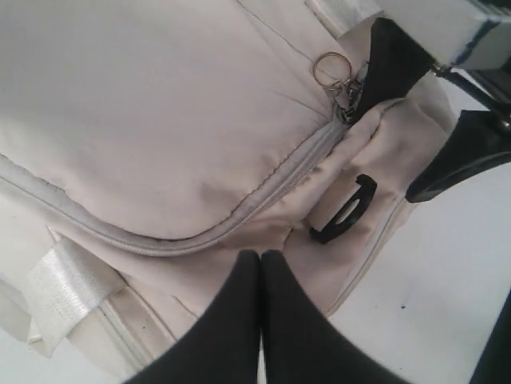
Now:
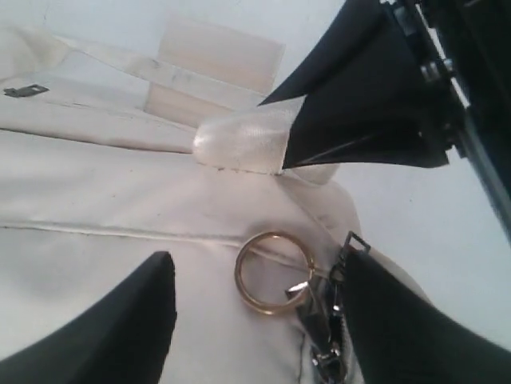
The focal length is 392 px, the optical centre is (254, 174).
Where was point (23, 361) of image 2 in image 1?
on the gripper
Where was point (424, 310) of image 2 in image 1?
on the gripper
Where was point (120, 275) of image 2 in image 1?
[229, 5]
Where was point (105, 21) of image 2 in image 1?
out of view
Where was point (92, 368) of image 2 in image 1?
on the gripper
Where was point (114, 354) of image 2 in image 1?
on the gripper
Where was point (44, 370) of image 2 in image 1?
on the gripper
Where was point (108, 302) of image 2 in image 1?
on the gripper
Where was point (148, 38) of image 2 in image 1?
out of view
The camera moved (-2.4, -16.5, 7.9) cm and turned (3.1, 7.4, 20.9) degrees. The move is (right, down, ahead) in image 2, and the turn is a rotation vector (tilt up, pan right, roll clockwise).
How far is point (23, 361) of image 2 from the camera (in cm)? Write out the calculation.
Match in image 1: it moves with the camera, so can't triangulate
Depth by eye ≈ 6.5 cm
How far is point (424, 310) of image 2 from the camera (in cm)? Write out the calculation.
Match in image 1: it moves with the camera, so can't triangulate
Depth by eye ≈ 8.3 cm
